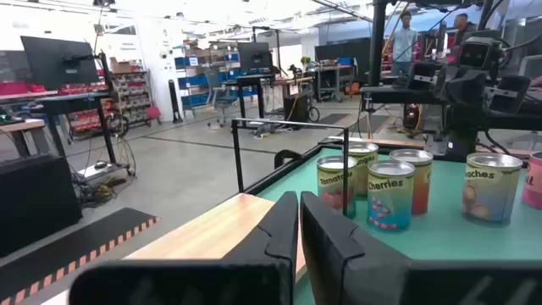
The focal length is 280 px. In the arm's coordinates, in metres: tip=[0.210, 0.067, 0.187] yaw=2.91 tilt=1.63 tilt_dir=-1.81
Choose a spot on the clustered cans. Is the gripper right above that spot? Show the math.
Clustered cans: at (389, 195)
Spot straight below the gripper: below the picture
Error right in the picture ≈ 0.151 m
Error up in the picture ≈ 0.263 m
Picture right, in the arm's axes = (cos(yaw), sin(yaw)) = (cos(2.91), sin(2.91)) = (-0.973, 0.230)
Picture up, in the arm's axes = (-sin(yaw), cos(yaw)) = (-0.230, -0.973)
Move = error right × picture right + error up × picture up = 0.151 × (-0.973, 0.230) + 0.263 × (-0.230, -0.973) = (-0.207, -0.221) m
Target = tip + move = (0.210, 0.067) + (-0.207, -0.221) = (0.003, -0.154) m
Length of the move = √((-0.207)² + (-0.221)²) = 0.303 m
Lined up (within 0.02 m)? 0.303 ≥ 0.02, so no
